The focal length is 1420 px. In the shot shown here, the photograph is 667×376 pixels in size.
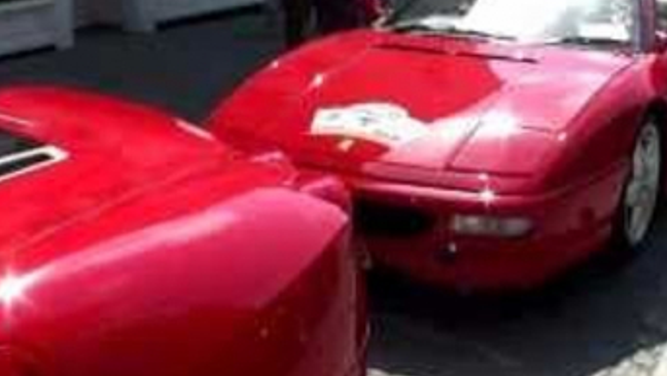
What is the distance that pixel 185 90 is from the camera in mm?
10936

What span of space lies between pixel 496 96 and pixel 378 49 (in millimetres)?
983

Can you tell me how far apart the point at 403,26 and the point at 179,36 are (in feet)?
27.2

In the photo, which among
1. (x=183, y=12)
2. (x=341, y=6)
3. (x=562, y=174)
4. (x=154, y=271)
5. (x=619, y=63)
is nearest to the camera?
(x=154, y=271)

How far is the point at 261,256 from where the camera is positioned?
8.84 feet

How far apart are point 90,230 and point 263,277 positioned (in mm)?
331

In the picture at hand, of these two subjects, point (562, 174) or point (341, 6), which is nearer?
point (562, 174)

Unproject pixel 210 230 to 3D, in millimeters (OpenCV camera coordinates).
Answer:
(-231, 81, 2703)

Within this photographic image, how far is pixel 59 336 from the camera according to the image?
2297 mm

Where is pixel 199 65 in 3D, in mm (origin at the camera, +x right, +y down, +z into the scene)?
(-1177, -1078, 12578)

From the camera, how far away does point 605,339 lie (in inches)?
207

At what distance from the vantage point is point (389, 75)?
620 cm

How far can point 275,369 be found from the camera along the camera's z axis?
8.56 ft

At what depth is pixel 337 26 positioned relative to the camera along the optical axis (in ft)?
32.6

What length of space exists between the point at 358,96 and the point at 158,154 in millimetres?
2769

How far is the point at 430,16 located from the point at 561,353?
8.36 ft

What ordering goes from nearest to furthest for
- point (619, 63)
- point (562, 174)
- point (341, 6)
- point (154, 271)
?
point (154, 271) → point (562, 174) → point (619, 63) → point (341, 6)

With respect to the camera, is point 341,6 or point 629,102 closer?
point 629,102

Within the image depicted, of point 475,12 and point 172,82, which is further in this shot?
point 172,82

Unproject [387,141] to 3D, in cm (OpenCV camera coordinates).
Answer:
(21, -18, 551)

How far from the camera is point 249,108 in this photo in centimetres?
604

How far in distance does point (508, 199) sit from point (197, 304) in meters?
2.81

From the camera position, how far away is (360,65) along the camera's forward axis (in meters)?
6.36
